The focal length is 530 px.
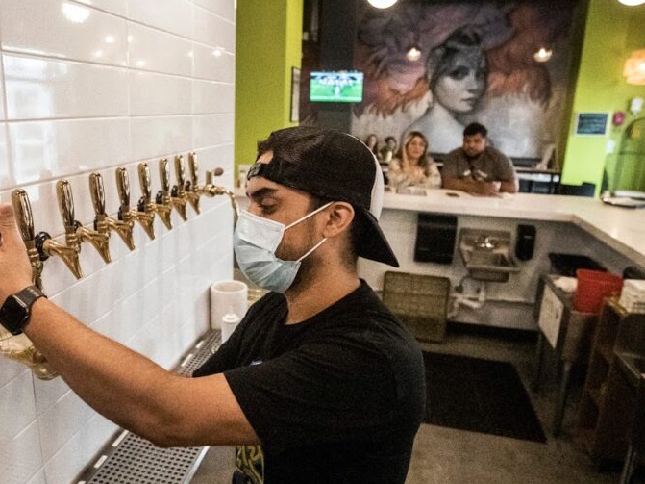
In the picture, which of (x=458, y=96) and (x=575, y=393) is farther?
(x=458, y=96)

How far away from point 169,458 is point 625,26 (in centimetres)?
953

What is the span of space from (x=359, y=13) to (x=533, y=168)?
4019 mm

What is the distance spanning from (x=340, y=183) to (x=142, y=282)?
766mm

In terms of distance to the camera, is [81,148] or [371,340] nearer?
[371,340]

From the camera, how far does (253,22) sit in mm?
3837

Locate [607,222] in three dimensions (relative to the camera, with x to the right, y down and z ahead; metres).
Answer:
(1.63, -0.11, 3.34)

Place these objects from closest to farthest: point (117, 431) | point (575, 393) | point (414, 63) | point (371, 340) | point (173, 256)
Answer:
point (371, 340)
point (117, 431)
point (173, 256)
point (575, 393)
point (414, 63)

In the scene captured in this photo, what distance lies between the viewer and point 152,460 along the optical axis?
4.52 ft

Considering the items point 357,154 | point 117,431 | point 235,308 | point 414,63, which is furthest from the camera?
point 414,63

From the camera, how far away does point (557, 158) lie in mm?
9586

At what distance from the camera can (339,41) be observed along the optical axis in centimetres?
799

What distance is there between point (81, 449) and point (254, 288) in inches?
52.7

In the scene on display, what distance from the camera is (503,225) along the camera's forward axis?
3.86 meters

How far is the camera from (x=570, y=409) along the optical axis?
3.26 metres

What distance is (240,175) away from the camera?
3.93 metres

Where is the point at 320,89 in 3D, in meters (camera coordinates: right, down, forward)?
(-0.04, -1.86, 6.54)

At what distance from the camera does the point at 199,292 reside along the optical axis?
6.69 ft

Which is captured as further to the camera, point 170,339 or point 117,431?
point 170,339

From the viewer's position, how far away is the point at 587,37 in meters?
8.67

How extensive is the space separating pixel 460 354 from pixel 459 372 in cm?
29

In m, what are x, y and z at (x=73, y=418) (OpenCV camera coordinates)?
(-0.62, 0.44, 1.26)

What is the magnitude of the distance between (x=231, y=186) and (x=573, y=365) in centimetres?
199
